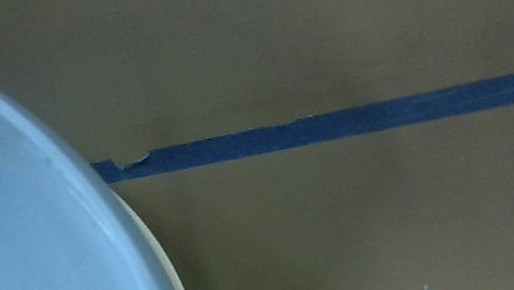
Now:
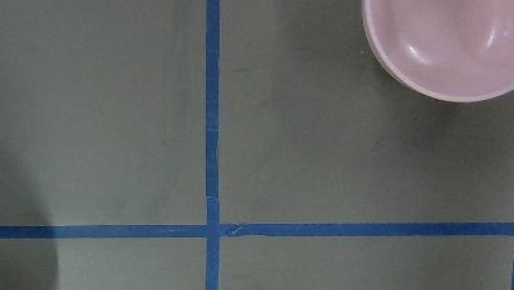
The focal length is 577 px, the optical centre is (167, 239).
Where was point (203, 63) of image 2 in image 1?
out of view
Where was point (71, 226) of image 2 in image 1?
[313, 119]
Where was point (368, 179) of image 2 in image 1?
out of view
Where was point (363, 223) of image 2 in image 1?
out of view
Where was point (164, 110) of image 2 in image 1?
out of view
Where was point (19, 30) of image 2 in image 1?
out of view
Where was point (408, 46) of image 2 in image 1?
out of view
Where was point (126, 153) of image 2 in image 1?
out of view
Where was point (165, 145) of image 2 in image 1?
out of view
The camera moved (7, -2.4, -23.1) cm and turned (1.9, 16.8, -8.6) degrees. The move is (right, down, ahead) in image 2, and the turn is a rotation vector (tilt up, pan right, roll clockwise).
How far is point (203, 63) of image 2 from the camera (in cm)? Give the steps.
Match in image 1: out of view, so can't triangulate
Depth by eye: about 43.5 cm
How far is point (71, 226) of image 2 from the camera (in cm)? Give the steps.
Match in image 1: (313, 119)
Lens distortion: small
Without the rotation = (313, 119) rotated by (-1.9, -16.8, 8.6) degrees = (155, 152)
Shift in x = 155 - 71 = 84 px
Pixels from centre = 155 - 167 = -12 px
Depth = (focal length * move right - pixels from centre * move ahead) / shift = (577 * 7 - (-12) * (-23.1)) / 84 = (4039 - 277.2) / 84 = 3761.8 / 84 = 44.8 cm
